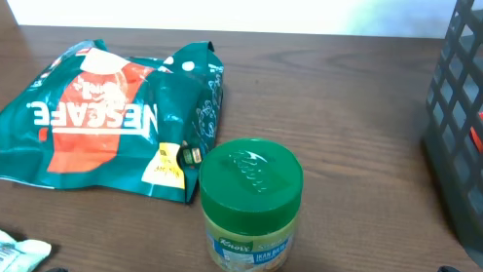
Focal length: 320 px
(1) Which side of the frame should the arm head for if it wants to touch the green packet near 108,125: right or left?
Solution: Left.
(2) In the camera image, which one lacks the other on its right side: the green-lidded jar or the green packet near 108,125?
Solution: The green-lidded jar.
(3) If two balls were rolled at equal speed straight from the camera, one to the green packet near 108,125 and one to the green-lidded jar, which object would be hit first, the green-lidded jar or the green packet near 108,125?
Solution: The green-lidded jar.
(4) Would an on-camera flash light the green-lidded jar more strongly than the green packet near 108,125?
Solution: Yes.
(5) Would the green packet near 108,125 take up more room on the table than the green-lidded jar?
Solution: Yes.
(6) Two boxes are each made to snugly fit one item, the green-lidded jar or the green packet near 108,125. Which box is made for the green-lidded jar, the bigger box or the smaller box?
Solution: The smaller box.
